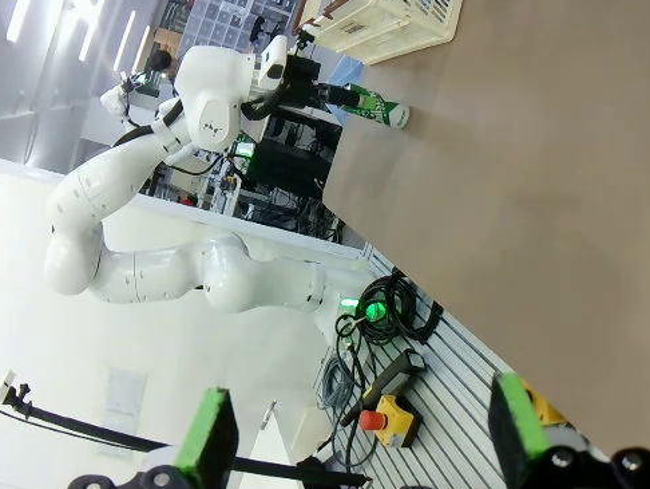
Give me the depth of point column 142, row 340. Use centimetres. Answer: 132.7 cm.
Which object lies further away from the lens, point column 567, row 324 or point column 304, row 457? Answer: Point column 304, row 457.
How far is point column 264, row 399 from me, looking through this camera in centimetres? Answer: 146.1 cm.
Point column 538, row 227 or point column 224, row 70, which one's closer? Answer: Point column 538, row 227.
